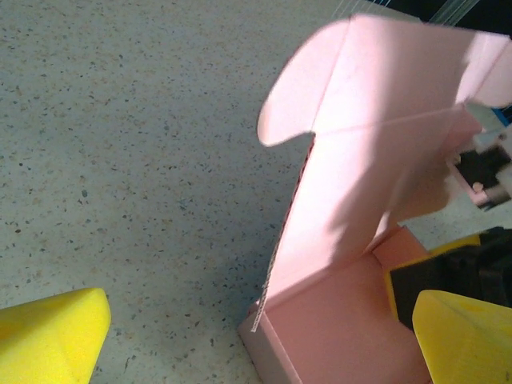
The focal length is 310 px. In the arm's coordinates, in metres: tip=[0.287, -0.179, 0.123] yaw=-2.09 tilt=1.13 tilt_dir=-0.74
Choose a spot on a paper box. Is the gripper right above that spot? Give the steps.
Paper box: at (381, 87)
Going straight down, the gripper lands at: (176, 352)
Error right in the image ≈ 0.032 m
Error up in the image ≈ 0.076 m
Image right, in the arm's axes = (cos(yaw), sin(yaw)) = (cos(-2.09), sin(-2.09)) = (-0.496, -0.868)
Image up, in the arm's axes = (-sin(yaw), cos(yaw)) = (0.868, -0.496)
Move = error right × image right + error up × image up = 0.032 × (-0.496, -0.868) + 0.076 × (0.868, -0.496) = (0.050, -0.065) m
New position = tip + move = (0.287, -0.179) + (0.050, -0.065) = (0.337, -0.244) m
Distance to move = √(0.050² + (-0.065)²) = 0.082 m
Lined up (within 0.02 m)? 0.082 ≥ 0.02, so no
